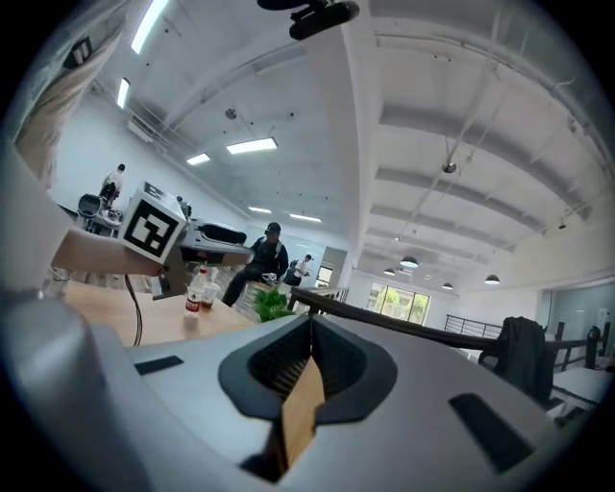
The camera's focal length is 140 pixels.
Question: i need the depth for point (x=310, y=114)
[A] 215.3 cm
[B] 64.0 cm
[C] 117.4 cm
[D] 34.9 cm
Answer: [A]

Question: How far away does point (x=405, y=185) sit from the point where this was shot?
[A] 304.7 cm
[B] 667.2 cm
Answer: [A]

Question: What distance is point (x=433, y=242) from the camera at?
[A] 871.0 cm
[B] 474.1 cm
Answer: [B]

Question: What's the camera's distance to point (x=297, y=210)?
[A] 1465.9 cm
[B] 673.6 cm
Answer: [B]

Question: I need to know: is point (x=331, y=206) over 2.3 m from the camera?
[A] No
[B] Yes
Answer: [B]

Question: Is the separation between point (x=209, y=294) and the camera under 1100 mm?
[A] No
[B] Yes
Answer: [B]

